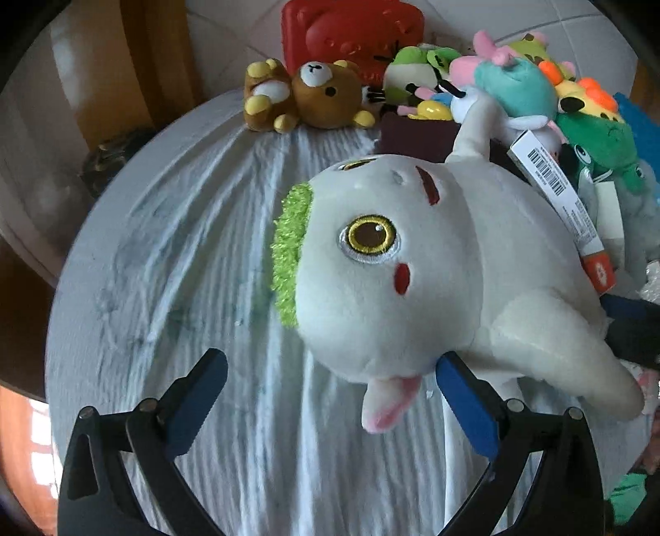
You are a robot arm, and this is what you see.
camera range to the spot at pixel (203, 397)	0.082 m
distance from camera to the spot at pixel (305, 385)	0.162 m
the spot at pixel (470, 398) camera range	0.075 m
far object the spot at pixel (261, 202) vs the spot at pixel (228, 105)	the spot at pixel (228, 105)
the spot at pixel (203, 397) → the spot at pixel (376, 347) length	0.072 m
